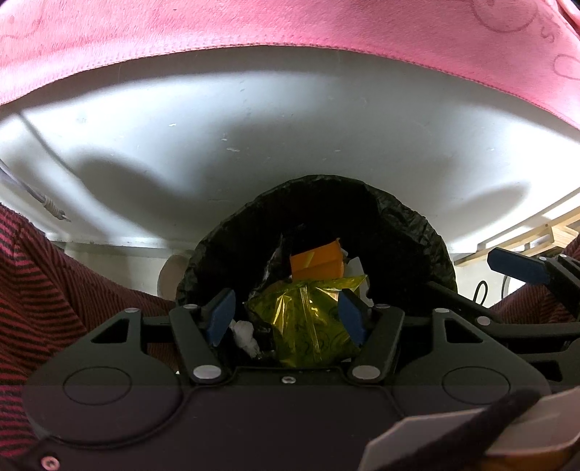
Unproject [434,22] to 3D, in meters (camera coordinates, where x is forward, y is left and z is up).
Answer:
(0.098, -0.080, 0.112)

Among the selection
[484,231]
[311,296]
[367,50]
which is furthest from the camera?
[484,231]

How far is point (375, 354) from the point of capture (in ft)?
0.218

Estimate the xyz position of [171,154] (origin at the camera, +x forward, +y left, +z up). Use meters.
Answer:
(0.290, 0.138, 0.088)

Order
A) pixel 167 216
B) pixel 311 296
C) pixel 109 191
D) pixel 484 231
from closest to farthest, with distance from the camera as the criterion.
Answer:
pixel 311 296, pixel 109 191, pixel 167 216, pixel 484 231

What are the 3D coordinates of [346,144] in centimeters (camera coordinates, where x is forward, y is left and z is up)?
(28.0, -6.3, 9.2)

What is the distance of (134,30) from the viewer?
9.9 centimetres

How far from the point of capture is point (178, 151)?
287 mm

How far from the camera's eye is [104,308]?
18.7cm

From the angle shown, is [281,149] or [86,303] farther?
[281,149]

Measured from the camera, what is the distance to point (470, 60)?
0.114 meters

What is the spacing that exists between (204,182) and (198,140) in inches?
3.47

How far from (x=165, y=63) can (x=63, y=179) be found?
0.298 meters

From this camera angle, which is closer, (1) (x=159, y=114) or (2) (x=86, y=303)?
(2) (x=86, y=303)

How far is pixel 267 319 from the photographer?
316 millimetres

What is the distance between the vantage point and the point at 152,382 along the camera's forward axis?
5.1 cm

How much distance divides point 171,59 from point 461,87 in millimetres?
254

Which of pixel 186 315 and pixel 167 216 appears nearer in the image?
pixel 186 315

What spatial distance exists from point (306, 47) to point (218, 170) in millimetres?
195

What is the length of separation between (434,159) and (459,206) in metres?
0.172

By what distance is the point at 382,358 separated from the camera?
0.209ft

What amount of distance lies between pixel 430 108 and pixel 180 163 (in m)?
0.288

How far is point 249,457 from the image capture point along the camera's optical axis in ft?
0.114
